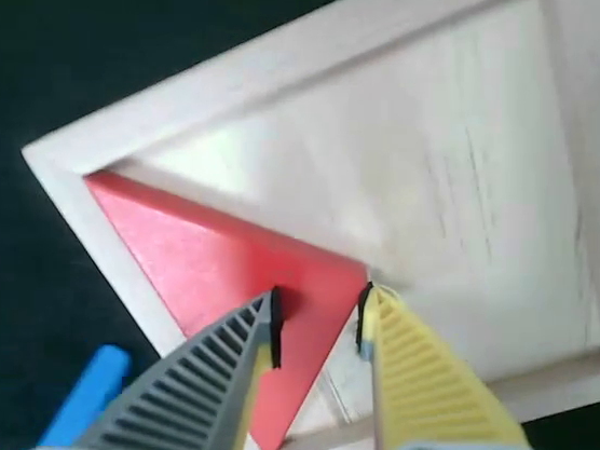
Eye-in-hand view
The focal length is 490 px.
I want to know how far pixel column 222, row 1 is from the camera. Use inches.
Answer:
It's roughly 3.8 inches from the lens.
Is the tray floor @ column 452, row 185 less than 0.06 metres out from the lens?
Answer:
No.
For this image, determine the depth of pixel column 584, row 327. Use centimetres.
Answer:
Around 13.0 centimetres.
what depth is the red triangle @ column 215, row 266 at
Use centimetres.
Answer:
11.9 centimetres or so.
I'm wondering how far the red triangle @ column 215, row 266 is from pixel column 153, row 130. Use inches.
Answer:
1.4 inches or so.
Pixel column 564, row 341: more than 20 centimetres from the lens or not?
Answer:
No.
